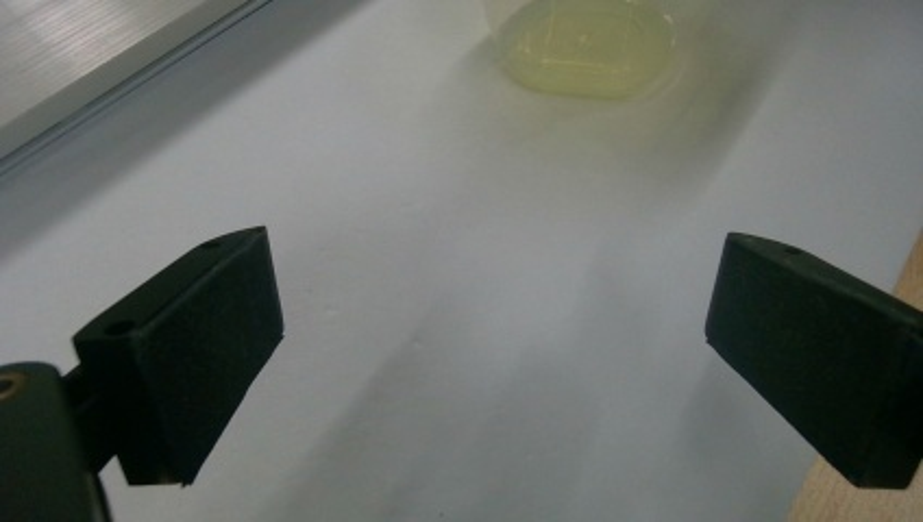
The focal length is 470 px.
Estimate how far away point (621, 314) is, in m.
0.135
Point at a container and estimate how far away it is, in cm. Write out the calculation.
Pixel: (588, 48)
Opposite edges: (497, 50), (673, 50)
Span in pixels = 673 - 497 = 176 px
Physical span ≈ 7.1 cm
Distance from the camera = focal length × physical span / span in pixels = 470 × 7.1 / 176 = 19.0 cm
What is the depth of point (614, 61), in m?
0.189
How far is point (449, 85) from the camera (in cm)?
18.9
